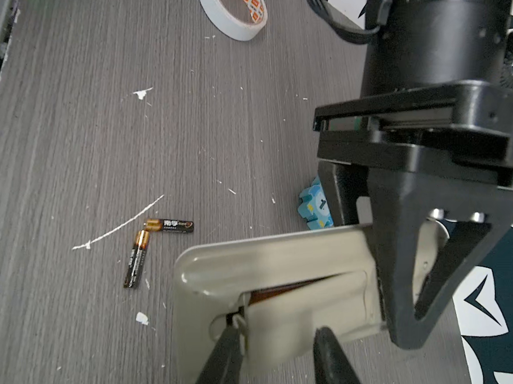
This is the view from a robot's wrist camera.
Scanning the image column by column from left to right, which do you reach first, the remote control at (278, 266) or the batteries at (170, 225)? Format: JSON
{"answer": "the batteries"}
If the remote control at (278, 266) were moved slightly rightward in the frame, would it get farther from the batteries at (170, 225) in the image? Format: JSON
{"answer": "yes"}
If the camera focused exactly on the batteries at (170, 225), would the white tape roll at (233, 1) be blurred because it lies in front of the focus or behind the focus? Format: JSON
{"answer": "behind the focus"}
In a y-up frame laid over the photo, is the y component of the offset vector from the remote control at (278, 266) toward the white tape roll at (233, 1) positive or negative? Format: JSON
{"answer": "positive"}
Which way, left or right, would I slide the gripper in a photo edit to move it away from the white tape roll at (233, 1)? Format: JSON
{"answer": "right"}
